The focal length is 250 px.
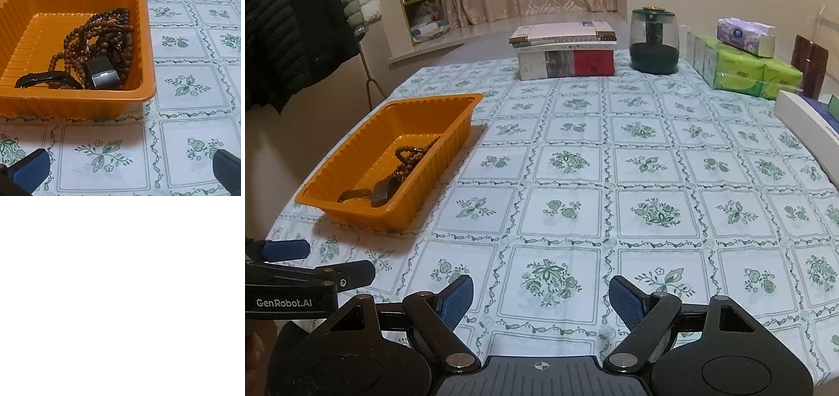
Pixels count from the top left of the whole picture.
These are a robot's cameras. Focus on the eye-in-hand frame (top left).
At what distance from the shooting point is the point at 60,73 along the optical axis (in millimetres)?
243

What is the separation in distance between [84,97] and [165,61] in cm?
15.2

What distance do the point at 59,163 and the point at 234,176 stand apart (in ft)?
0.529

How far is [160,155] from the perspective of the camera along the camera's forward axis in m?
0.227

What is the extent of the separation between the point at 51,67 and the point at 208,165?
21.0 centimetres

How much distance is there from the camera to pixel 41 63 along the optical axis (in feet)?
1.024

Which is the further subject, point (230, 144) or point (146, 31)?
point (146, 31)

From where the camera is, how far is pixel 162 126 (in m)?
0.247

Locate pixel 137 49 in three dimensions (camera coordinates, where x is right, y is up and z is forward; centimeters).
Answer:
(1.7, 4.9, 24.7)

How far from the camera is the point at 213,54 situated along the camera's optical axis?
0.322 m

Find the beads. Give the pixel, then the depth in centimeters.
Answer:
[101, 39], 28.4 centimeters

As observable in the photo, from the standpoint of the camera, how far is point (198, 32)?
0.354 metres

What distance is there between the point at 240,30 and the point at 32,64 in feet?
1.046

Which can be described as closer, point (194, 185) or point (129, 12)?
point (194, 185)

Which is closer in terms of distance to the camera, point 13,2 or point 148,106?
point 148,106

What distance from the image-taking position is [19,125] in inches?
9.75

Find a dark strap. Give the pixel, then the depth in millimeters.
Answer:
(44,80), 237 millimeters

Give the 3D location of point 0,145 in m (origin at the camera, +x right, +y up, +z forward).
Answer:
(-0.122, -0.049, 0.231)

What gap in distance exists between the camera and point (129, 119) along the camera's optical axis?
25.3 centimetres
